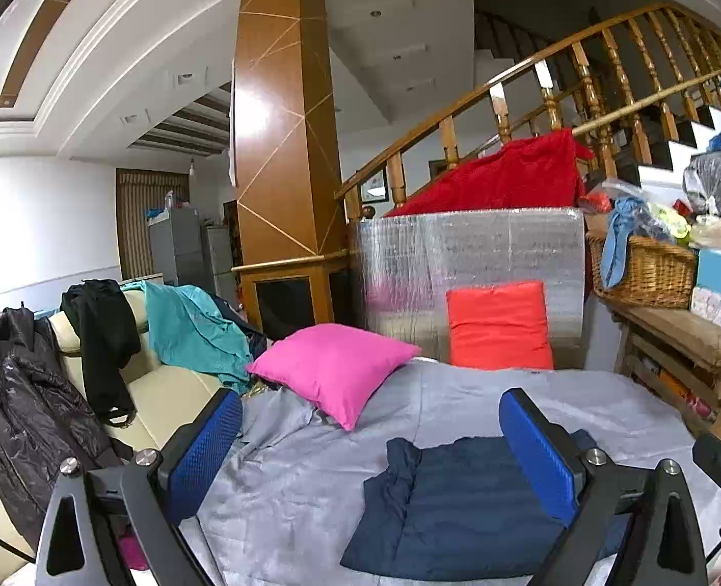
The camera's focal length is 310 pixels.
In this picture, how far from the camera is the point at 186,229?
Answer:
about 3.82 m
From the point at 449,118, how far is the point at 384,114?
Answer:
about 3.22 m
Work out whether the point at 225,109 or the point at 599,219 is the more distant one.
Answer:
the point at 225,109
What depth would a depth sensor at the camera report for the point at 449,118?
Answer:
about 1.16 m
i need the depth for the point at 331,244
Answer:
about 1.27 m
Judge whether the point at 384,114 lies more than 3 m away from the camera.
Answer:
yep
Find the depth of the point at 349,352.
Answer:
about 0.86 m
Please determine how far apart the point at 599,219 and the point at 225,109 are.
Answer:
about 3.90 m
